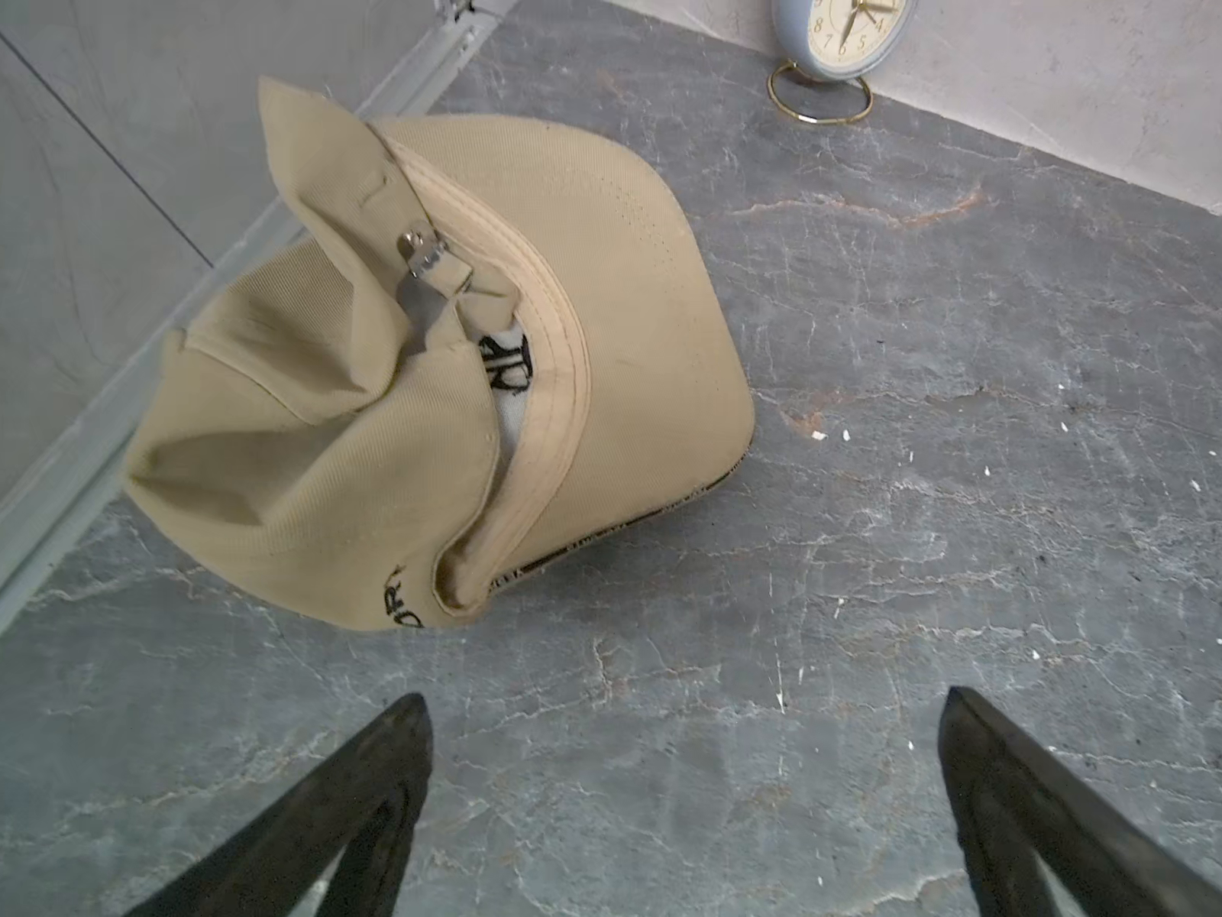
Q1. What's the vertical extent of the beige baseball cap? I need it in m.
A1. 0.078

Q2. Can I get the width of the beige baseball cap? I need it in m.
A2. 0.197

